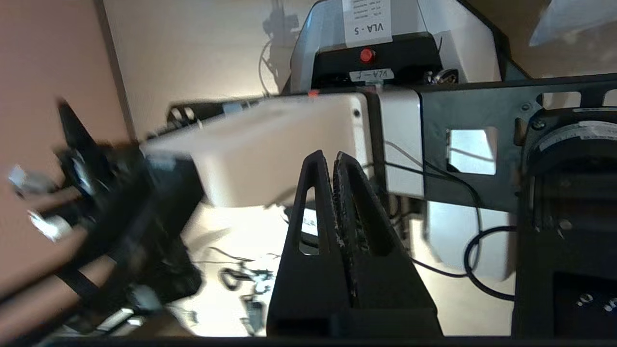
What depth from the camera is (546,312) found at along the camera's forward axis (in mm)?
291

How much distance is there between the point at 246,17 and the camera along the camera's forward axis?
3.674 ft

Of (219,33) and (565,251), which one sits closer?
(565,251)

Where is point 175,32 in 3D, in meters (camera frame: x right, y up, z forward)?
(-0.608, 0.625, 1.385)

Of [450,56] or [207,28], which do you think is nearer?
[450,56]

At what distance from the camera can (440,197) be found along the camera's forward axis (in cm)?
48.7

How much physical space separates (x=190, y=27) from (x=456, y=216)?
1305 millimetres

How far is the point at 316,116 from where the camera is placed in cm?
40.6

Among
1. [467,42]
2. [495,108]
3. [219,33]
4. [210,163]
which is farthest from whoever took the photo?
[219,33]

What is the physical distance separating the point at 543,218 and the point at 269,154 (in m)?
0.29

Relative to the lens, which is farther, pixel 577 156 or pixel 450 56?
pixel 450 56

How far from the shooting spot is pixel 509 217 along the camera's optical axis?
447 mm

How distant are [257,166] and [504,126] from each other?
12.17 inches

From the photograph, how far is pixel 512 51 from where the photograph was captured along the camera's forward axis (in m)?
0.65

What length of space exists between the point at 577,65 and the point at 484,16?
0.661 ft

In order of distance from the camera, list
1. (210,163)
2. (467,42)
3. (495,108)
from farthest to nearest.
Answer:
(467,42), (495,108), (210,163)

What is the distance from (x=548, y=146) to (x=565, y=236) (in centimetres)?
9.5

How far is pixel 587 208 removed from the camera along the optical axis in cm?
30.1

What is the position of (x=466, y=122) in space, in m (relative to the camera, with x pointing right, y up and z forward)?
(0.206, 0.066, 0.412)

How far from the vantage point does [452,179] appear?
1.510 feet

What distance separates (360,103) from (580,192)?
0.913 feet

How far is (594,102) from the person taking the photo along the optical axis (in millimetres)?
336

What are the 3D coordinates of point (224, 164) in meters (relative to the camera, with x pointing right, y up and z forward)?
(-0.084, 0.008, 0.299)
